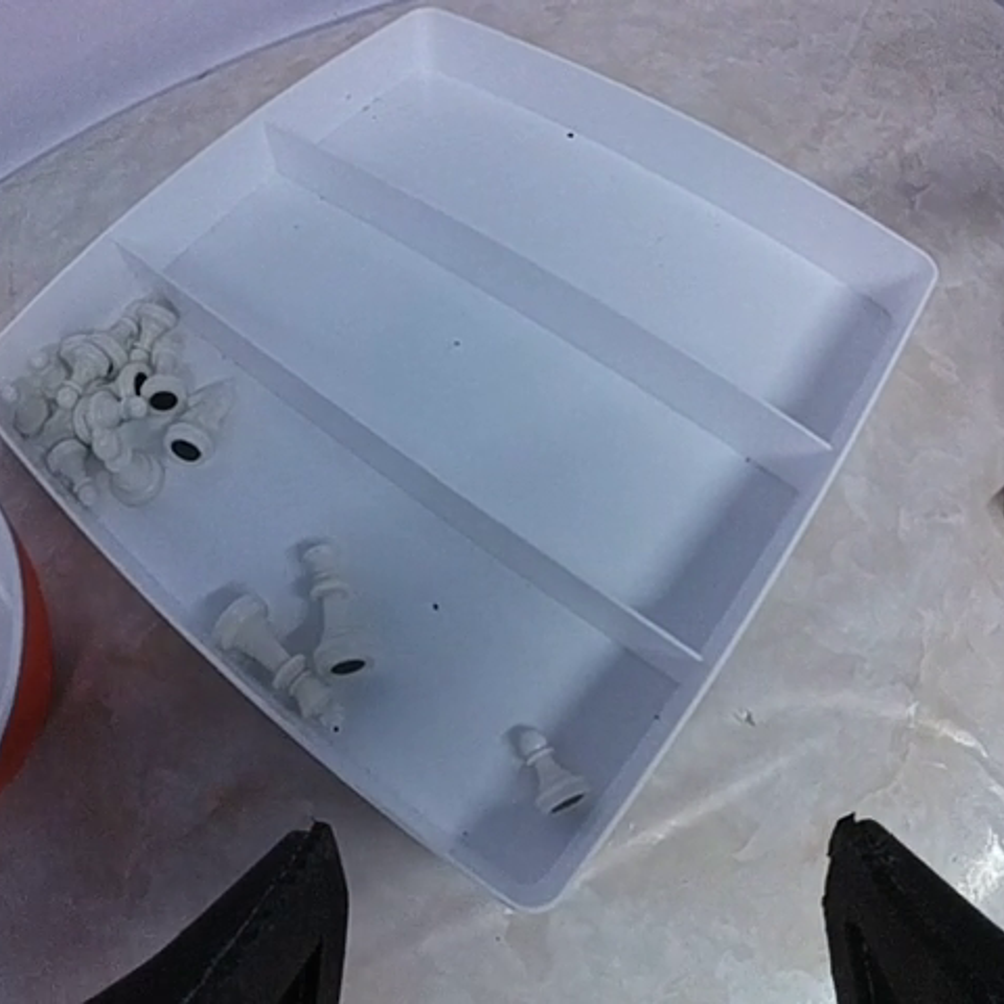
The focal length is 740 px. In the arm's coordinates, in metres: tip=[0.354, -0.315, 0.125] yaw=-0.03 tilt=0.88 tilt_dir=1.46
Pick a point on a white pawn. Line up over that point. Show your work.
White pawn: pixel (563, 789)
Going straight down, the gripper lands at: (544, 843)
Gap right in the picture ≈ 0.005 m
Gap up in the picture ≈ 0.016 m
Picture right, in the arm's axes = (cos(yaw), sin(yaw)) = (cos(-0.03), sin(-0.03)) = (1.000, -0.030)
Picture up, in the arm's axes = (-sin(yaw), cos(yaw)) = (0.030, 1.000)
Move = gap right · picture right + gap up · picture up = 0.005 · (1.000, -0.030) + 0.016 · (0.030, 1.000) = (0.005, 0.016) m
Goal = tip + move = (0.354, -0.315) + (0.005, 0.016) = (0.359, -0.299) m
Distance to move = √(0.005² + 0.016²) = 0.017 m
Lined up before the move (within 0.02 m)? 0.017 < 0.02, so yes
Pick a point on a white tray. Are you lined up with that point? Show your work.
White tray: pixel (559, 354)
Going straight down, the gripper lands at: (544, 843)
Gap right in the picture ≈ 0.006 m
Gap up in the picture ≈ 0.164 m
Picture right, in the arm's axes = (cos(yaw), sin(yaw)) = (cos(-0.03), sin(-0.03)) = (1.000, -0.030)
Picture up, in the arm's axes = (-sin(yaw), cos(yaw)) = (0.030, 1.000)
Move = gap right · picture right + gap up · picture up = 0.006 · (1.000, -0.030) + 0.164 · (0.030, 1.000) = (0.011, 0.164) m
Goal = tip + move = (0.354, -0.315) + (0.011, 0.164) = (0.365, -0.151) m
Distance to move = √(0.011² + 0.164²) = 0.164 m
Lined up (within 0.02 m)? 0.164 ≥ 0.02, so no
